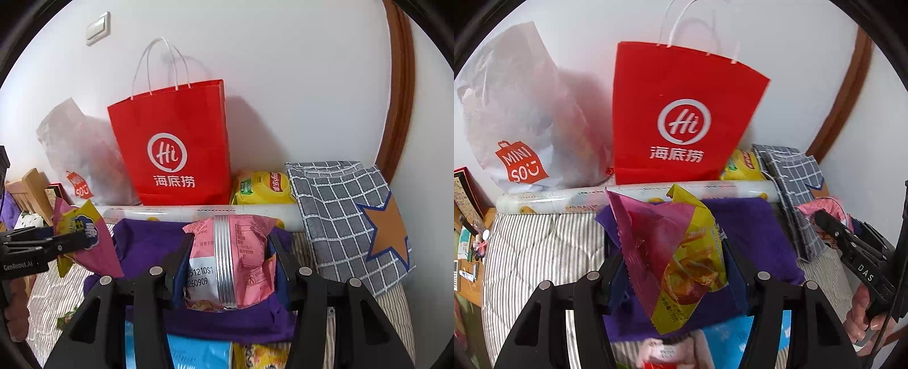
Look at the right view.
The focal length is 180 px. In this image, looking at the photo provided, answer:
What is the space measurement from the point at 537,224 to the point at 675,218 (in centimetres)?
30.3

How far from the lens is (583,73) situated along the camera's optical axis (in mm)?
230

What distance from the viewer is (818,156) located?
1.671 feet

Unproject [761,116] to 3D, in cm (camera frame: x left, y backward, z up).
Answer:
(-22.6, -39.9, 21.9)

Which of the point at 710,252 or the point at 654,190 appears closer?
the point at 710,252

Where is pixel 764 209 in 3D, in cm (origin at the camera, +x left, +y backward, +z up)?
(-19.1, -35.0, -2.7)

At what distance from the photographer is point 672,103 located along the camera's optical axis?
229 millimetres

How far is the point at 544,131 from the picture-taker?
0.560ft

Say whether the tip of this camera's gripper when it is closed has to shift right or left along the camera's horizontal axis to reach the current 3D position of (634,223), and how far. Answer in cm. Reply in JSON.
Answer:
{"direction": "left", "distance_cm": 2.4}

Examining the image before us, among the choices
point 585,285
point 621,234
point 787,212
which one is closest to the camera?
point 585,285

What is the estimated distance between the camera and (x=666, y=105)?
22.8 cm

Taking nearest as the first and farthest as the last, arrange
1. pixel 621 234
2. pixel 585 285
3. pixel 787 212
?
pixel 585 285 → pixel 621 234 → pixel 787 212

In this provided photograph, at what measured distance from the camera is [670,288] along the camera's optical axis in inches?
3.43

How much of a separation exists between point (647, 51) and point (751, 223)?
1.158 ft

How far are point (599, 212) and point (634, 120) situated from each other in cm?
15.8

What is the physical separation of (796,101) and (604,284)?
580 mm

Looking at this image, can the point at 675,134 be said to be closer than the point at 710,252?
No

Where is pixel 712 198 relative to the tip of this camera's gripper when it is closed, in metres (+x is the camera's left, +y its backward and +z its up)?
(-0.066, -0.198, 0.031)

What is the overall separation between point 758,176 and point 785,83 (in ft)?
0.898

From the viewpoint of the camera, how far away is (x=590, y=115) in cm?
28.6

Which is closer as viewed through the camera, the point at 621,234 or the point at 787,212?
the point at 621,234

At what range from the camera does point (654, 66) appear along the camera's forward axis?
177 mm

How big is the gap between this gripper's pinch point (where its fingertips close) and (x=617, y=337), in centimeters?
15.6

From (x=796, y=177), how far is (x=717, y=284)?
0.472m

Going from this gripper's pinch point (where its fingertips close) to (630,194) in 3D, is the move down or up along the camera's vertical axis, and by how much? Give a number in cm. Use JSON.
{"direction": "up", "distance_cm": 3.9}

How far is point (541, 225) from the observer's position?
0.246 meters

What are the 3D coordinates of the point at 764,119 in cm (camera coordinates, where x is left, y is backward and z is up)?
(-23.6, -40.6, 21.5)
